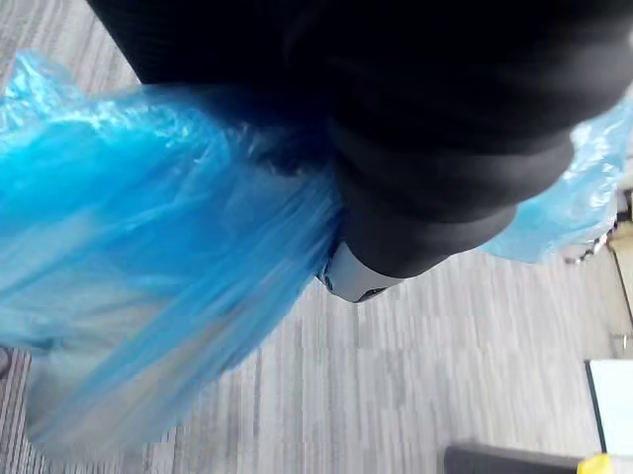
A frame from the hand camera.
distance camera to the surface at x=426, y=448	1.055 meters
camera range to the surface at x=331, y=163	0.075 meters
distance from camera to the bag seen at x=149, y=256	0.087 meters
depth of the surface at x=242, y=210	0.083 meters
the surface at x=417, y=216 depth from viewpoint	0.066 meters
distance from camera to the surface at x=128, y=97	0.070 meters
camera depth of the surface at x=433, y=255	0.088 meters
